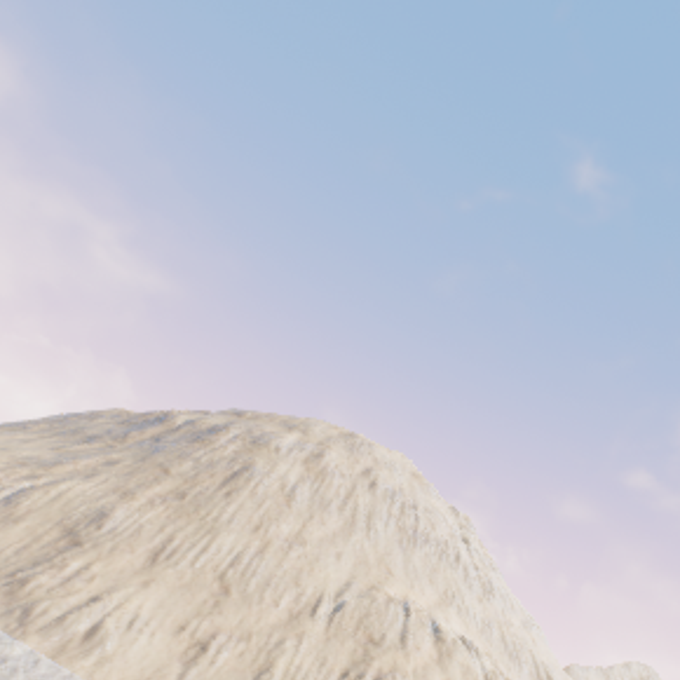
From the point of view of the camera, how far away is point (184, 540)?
67785 mm

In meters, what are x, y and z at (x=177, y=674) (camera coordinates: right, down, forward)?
(-11.16, 23.61, 50.89)

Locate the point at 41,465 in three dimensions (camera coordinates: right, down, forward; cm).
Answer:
(-2954, 1382, 7996)

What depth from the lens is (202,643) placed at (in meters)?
54.7

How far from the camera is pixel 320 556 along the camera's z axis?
240ft

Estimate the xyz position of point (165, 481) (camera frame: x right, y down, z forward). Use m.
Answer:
(-17.28, 15.39, 78.36)

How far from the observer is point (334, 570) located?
236 feet

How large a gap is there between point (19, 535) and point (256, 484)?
23.9 metres

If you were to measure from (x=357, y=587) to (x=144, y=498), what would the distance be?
22119 millimetres

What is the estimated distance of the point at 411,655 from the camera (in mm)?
60115

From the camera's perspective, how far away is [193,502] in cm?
7462

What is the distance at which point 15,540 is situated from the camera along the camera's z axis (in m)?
63.3

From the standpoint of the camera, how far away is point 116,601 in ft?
186

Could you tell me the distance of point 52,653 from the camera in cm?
4914
